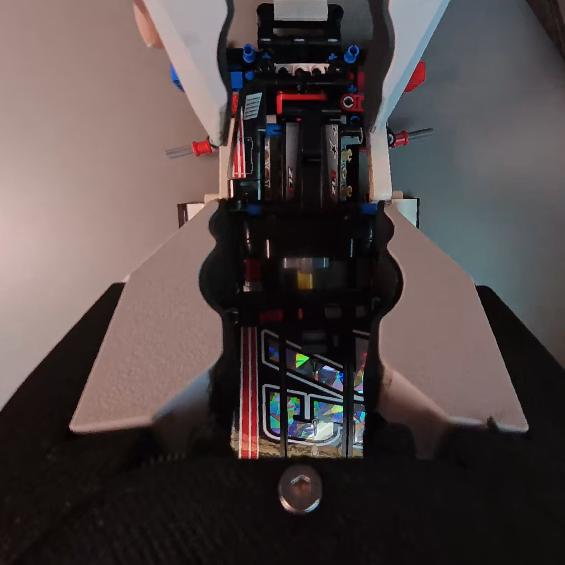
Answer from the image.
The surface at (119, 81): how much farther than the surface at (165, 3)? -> 95 mm
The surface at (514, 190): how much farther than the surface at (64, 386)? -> 122 mm
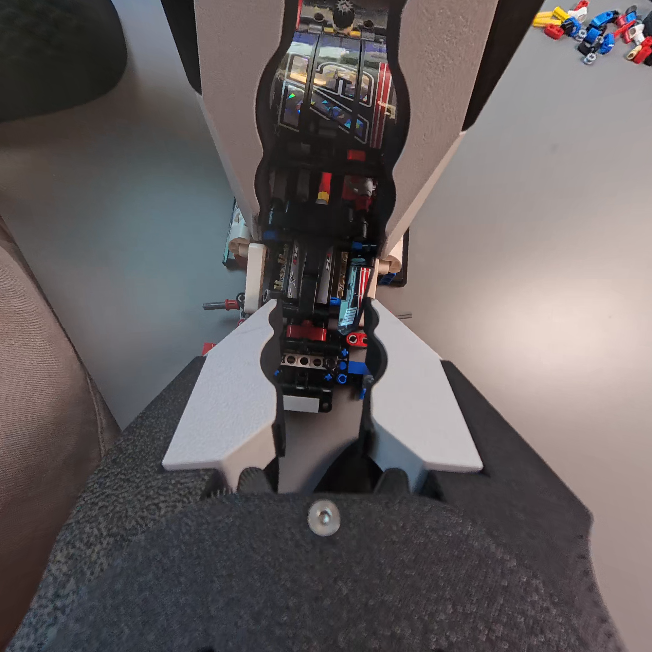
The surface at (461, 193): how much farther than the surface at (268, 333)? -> 108 mm
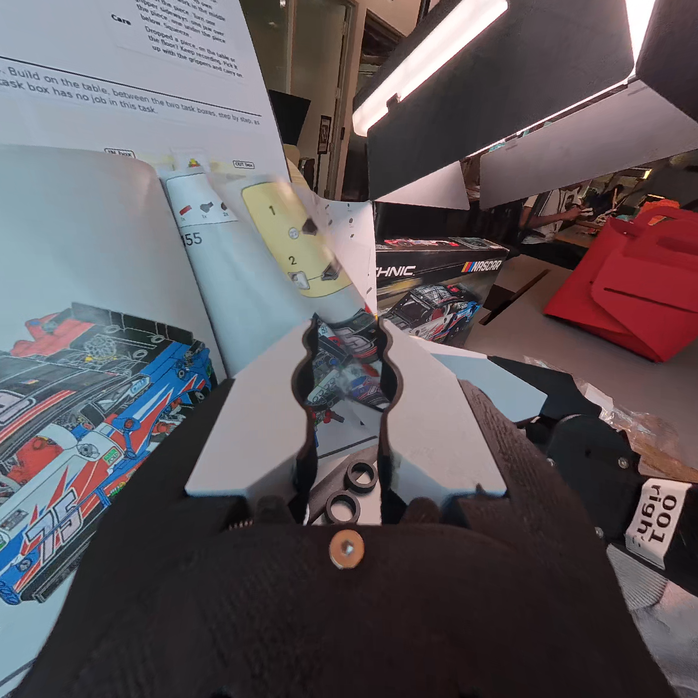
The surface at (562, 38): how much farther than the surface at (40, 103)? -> 37 mm
